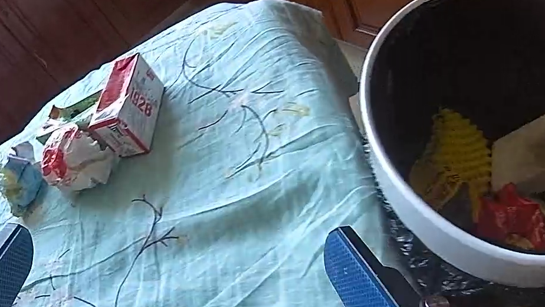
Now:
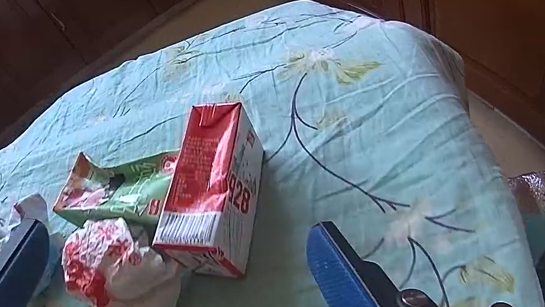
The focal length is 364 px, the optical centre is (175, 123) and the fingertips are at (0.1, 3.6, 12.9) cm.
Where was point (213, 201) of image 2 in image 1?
[121, 101]
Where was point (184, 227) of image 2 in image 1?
[105, 114]
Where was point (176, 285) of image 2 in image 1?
[108, 161]
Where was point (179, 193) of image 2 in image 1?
[103, 102]
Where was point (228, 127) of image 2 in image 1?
[132, 66]
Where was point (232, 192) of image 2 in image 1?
[137, 101]
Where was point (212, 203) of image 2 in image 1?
[120, 102]
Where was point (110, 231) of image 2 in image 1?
[66, 128]
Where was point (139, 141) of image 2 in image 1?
[88, 89]
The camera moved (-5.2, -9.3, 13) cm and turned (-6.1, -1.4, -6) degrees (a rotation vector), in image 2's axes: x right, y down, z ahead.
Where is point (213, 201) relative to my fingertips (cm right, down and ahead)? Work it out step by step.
Same point in image 1: (121, 101)
Lens distortion: small
Corrected for the turn = (121, 101) rotated by (6.1, 1.4, 6) degrees = (134, 57)
Disparity in y = 57 − 201 = -144 px
Pixels from centre = 57 − 123 = -66 px
Depth = (focal length × move down − pixels from centre × move ahead) / disparity = (364 × (-9.3) − (-66) × 13) / (-144) = (-3385.2 − (-858)) / (-144) = -2527.2 / (-144) = 17.5 cm
Right of the camera = (x − centre x) × depth / focal length = (213 − 175) × 17.5 / 364 = 1.8 cm
Down from the camera = (y − centre y) × depth / focal length = (201 − 123) × 17.5 / 364 = 3.8 cm
From the fingertips = (right, down, depth) − fingertips = (1.8, 3.8, 17.5) − (0.1, 3.6, 12.9) = (1.7, 0.2, 4.6) cm
Would the fingertips close on that exact spot? no
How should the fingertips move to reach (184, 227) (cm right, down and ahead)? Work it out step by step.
Same point in image 1: (105, 114)
Lens distortion: small
Corrected for the turn = (105, 114) rotated by (6.1, 1.4, 6) degrees = (117, 68)
Disparity in y = 68 − 227 = -159 px
Pixels from centre = 68 − 123 = -55 px
Depth = (focal length × move down − pixels from centre × move ahead) / disparity = (364 × (-9.3) − (-55) × 13) / (-159) = (-3385.2 − (-715)) / (-159) = -2670.2 / (-159) = 16.8 cm
Right of the camera = (x − centre x) × depth / focal length = (184 − 175) × 16.8 / 364 = 0.4 cm
Down from the camera = (y − centre y) × depth / focal length = (227 − 123) × 16.8 / 364 = 4.8 cm
From the fingertips = (right, down, depth) − fingertips = (0.4, 4.8, 16.8) − (0.1, 3.6, 12.9) = (0.3, 1.2, 3.9) cm
Would the fingertips close on that exact spot? no
